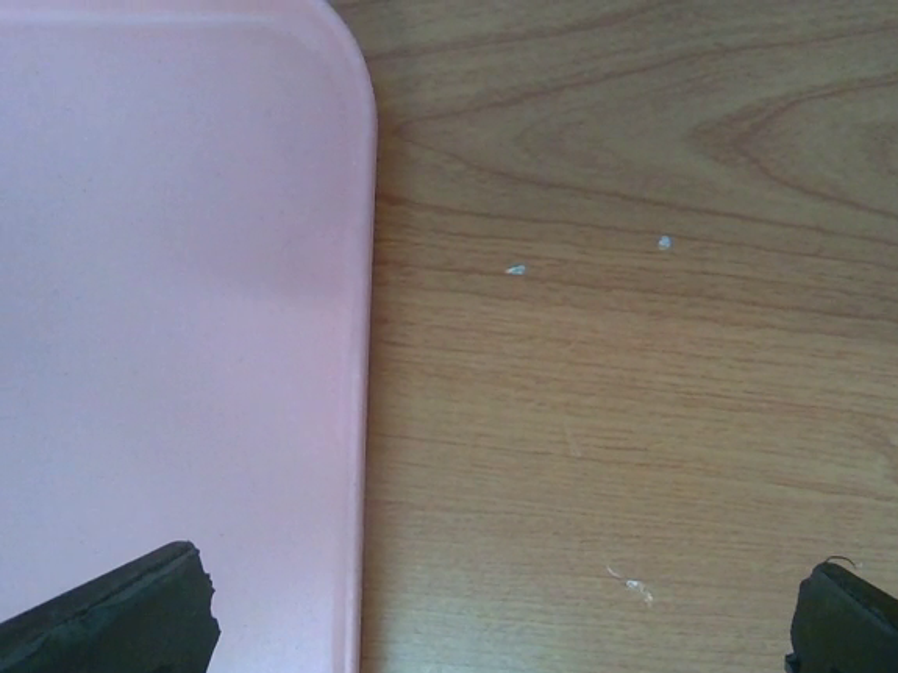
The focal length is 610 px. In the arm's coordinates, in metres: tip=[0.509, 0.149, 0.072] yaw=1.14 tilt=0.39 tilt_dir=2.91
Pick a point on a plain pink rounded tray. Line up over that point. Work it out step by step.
Plain pink rounded tray: at (189, 139)
Where the gripper would land: (527, 494)
Error right in the picture ≈ -0.084 m
Error up in the picture ≈ 0.088 m
Picture right, in the arm's axes = (cos(yaw), sin(yaw)) = (cos(1.14), sin(1.14)) = (0.418, 0.909)
Picture up, in the arm's axes = (-sin(yaw), cos(yaw)) = (-0.909, 0.418)
Move = error right · picture right + error up · picture up = -0.084 · (0.418, 0.909) + 0.088 · (-0.909, 0.418) = (-0.115, -0.040) m
New position = tip + move = (0.509, 0.149) + (-0.115, -0.040) = (0.394, 0.109) m
Distance to move = √((-0.115)² + (-0.040)²) = 0.122 m
Lined up before moving (within 0.02 m)? 0.122 ≥ 0.02, so no
